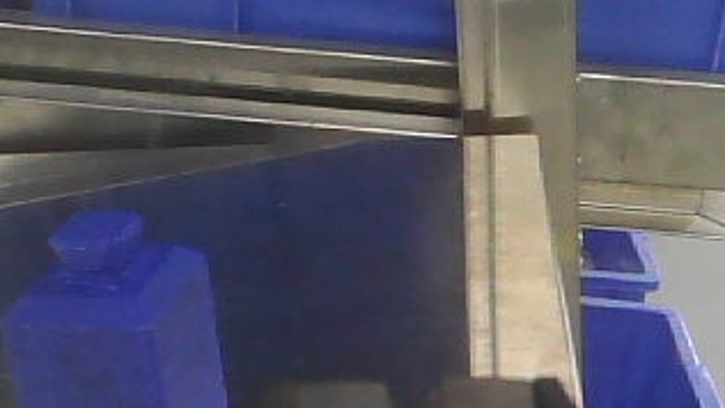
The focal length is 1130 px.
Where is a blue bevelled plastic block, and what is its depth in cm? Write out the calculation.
Position in the image: (111, 335)
Endpoints: (17, 387), (222, 359)
Size in the image = sqrt((222 - 17)**2 + (387 - 359)**2) = 207 px
True size ~ 5.7 cm
Distance from the camera = focal length * true size / size in the image = 1130 * 5.7 / 207 = 31.1 cm
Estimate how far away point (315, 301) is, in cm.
45.0
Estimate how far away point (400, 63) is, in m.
0.648
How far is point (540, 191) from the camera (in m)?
0.535
